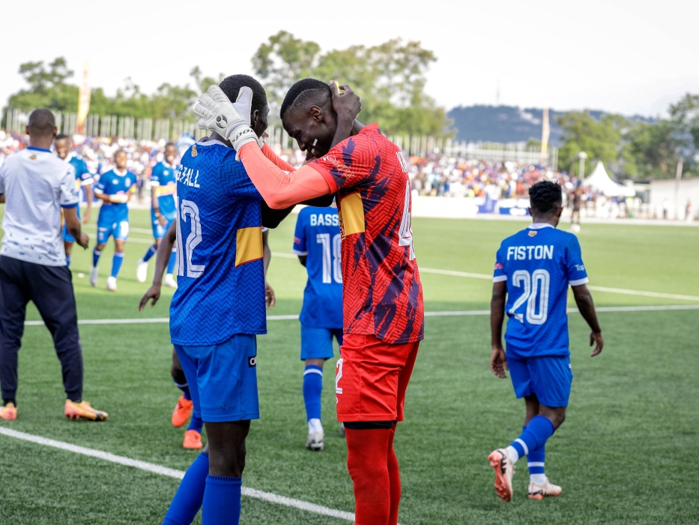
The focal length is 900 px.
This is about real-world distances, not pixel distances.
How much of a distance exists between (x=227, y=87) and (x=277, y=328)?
26.9ft

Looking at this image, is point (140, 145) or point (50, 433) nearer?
point (50, 433)

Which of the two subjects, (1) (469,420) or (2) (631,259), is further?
(2) (631,259)

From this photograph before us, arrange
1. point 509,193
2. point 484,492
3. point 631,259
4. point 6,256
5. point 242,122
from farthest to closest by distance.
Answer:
point 509,193 → point 631,259 → point 6,256 → point 484,492 → point 242,122

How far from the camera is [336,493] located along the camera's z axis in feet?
17.1

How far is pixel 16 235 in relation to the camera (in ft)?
21.2

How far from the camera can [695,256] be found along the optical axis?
28084 millimetres

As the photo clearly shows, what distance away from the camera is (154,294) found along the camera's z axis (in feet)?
17.0

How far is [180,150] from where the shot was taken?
105 feet

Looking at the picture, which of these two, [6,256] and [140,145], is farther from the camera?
[140,145]

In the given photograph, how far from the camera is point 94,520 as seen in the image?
4.57 m

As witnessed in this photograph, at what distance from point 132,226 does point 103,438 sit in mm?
24707

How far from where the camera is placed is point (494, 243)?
97.3 feet

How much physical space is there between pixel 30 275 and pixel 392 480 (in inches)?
149

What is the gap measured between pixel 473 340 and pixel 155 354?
4.01 m

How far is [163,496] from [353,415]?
205 centimetres

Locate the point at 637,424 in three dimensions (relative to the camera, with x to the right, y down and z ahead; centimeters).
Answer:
(233, 131, 730)

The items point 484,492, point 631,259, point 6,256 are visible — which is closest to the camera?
point 484,492

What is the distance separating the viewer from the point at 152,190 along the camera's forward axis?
15250 millimetres

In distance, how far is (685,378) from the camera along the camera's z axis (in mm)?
9340

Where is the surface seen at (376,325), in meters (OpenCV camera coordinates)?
(0.10, 0.24, 3.45)

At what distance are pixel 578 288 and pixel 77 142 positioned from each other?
58.3 meters

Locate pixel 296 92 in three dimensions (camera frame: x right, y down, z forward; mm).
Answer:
(-209, -667, 3515)
